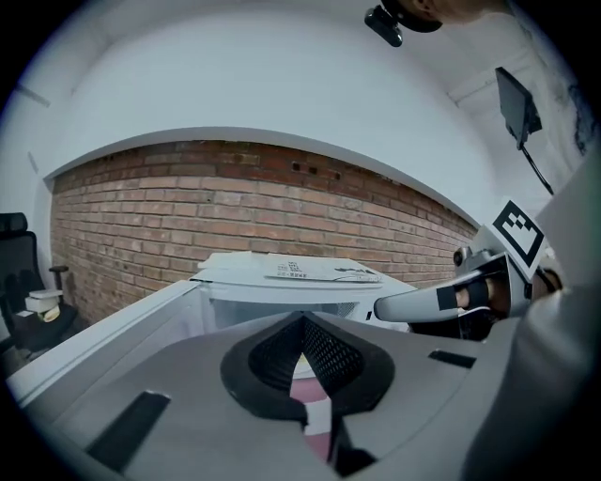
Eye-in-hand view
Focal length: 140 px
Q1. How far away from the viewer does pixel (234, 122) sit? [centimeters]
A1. 37.9 centimeters

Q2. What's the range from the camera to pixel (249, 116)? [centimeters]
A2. 38.7 centimeters

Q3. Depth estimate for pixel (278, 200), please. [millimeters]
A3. 565 millimeters

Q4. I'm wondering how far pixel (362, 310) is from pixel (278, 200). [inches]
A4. 19.0 inches

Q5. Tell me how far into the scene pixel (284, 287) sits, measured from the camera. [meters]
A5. 0.221 meters

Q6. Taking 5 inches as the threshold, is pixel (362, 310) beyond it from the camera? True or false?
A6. True

